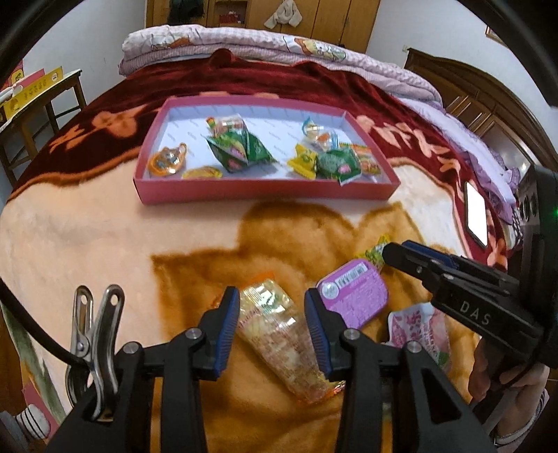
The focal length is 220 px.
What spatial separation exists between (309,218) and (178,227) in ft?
0.39

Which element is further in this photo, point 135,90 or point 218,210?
point 135,90

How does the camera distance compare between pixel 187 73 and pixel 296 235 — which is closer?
pixel 296 235

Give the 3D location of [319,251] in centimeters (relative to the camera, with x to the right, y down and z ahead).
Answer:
(4.3, 1.1, 18.3)

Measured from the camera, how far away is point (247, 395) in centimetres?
11.3

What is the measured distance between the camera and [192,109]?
0.818 ft

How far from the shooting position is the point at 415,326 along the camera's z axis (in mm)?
128

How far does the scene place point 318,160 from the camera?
217mm

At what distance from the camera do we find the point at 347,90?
54.4 centimetres

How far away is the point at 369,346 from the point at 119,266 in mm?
177

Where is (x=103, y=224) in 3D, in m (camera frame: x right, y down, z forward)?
(-0.157, -0.013, 0.156)

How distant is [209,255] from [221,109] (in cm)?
22.2

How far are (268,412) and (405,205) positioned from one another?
0.28 metres

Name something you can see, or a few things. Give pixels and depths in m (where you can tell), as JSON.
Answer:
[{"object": "phone", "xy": [476, 212]}, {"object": "folded quilt", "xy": [243, 45]}, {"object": "pink tray", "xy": [264, 191], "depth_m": 0.188}, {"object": "purple cup", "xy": [354, 292], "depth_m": 0.148}, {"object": "pink packet", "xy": [418, 330], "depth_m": 0.125}, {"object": "clear orange-yellow snack pack", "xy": [279, 334]}]

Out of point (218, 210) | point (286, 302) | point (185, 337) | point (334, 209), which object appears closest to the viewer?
point (185, 337)

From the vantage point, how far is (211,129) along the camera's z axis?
234 mm

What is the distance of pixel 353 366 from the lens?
6.0cm

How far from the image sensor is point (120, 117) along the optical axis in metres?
0.25
